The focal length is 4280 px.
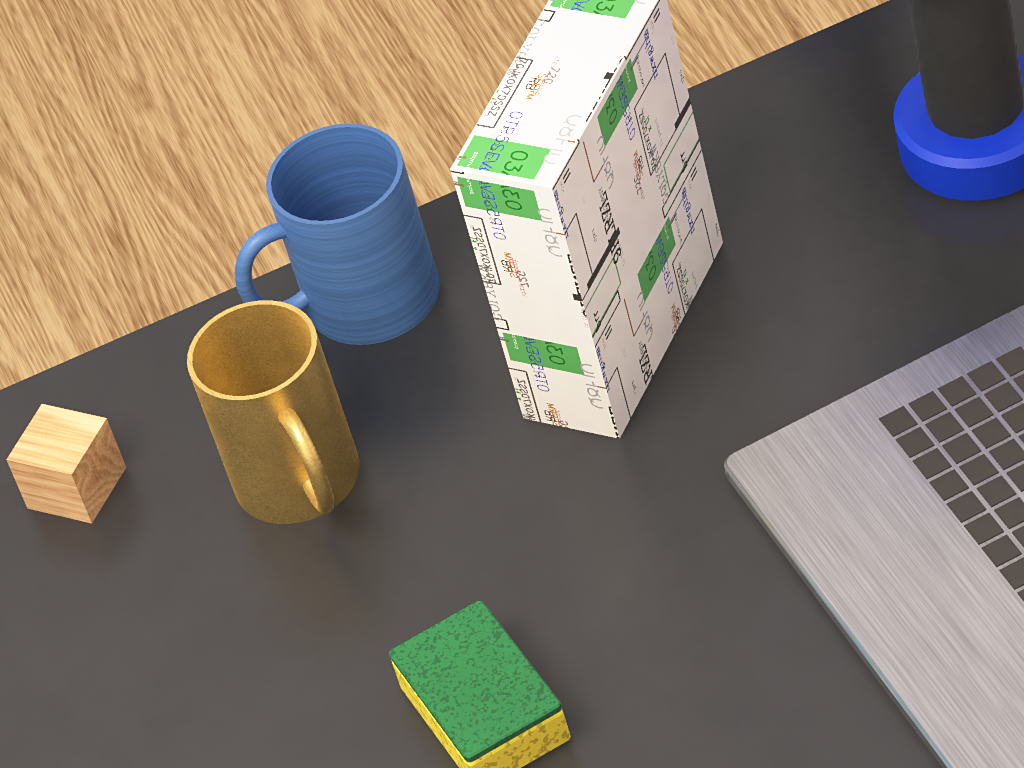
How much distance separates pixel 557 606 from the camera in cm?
237.0

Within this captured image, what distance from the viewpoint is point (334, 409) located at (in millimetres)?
2421

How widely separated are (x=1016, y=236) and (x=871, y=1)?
1.30 metres

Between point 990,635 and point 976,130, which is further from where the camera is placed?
point 976,130

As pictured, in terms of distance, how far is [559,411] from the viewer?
244.7 cm

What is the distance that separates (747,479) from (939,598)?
143 millimetres

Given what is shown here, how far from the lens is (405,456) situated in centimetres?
246.7

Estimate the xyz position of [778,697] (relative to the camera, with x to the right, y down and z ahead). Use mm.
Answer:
(143, 168, 2298)

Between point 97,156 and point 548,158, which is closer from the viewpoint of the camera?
point 548,158

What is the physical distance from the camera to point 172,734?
236.3 centimetres

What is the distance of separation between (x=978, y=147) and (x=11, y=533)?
0.60 meters

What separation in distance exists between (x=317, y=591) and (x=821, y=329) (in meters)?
0.33

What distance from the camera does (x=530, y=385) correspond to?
2.44 meters

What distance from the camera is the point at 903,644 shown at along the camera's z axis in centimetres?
229.0

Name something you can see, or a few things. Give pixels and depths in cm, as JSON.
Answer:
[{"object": "box", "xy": [589, 209], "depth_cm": 234.3}, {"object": "mug", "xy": [347, 235], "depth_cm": 246.4}]

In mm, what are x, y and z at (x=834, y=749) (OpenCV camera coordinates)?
(171, 194, 2268)

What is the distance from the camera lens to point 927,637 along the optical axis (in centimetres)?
229.0

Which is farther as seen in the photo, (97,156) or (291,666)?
(97,156)
